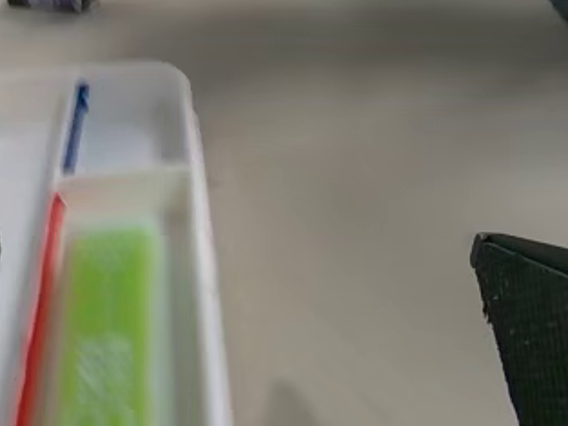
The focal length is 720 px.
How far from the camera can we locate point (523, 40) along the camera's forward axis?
0.948 feet

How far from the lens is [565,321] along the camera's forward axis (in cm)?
8.5

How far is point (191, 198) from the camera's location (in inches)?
7.57

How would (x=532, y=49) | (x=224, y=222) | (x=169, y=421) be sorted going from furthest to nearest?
(x=532, y=49) > (x=224, y=222) > (x=169, y=421)

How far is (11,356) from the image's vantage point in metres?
0.167

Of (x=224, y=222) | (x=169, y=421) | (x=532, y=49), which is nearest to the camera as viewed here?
(x=169, y=421)

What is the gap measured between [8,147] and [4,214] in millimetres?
33

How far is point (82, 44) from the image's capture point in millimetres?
284

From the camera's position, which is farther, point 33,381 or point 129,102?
point 129,102

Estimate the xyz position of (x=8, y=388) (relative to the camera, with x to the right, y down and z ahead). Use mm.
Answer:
(-64, 41, 160)

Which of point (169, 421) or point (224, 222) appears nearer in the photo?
point (169, 421)

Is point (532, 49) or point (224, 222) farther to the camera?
point (532, 49)

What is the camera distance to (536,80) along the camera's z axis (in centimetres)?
26.5

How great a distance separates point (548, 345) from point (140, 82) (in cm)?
18.1

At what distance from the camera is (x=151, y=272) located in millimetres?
169

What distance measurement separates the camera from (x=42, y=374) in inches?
5.72

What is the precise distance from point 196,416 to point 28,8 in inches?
9.16

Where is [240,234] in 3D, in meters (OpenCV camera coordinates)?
(-0.012, 0.006, 0.195)

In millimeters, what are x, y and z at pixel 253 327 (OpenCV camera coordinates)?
(-8, 27, 171)

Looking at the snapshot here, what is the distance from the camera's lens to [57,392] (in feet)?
0.463

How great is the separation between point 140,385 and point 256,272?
0.051 meters

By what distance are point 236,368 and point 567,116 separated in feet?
0.492

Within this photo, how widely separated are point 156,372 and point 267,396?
26mm
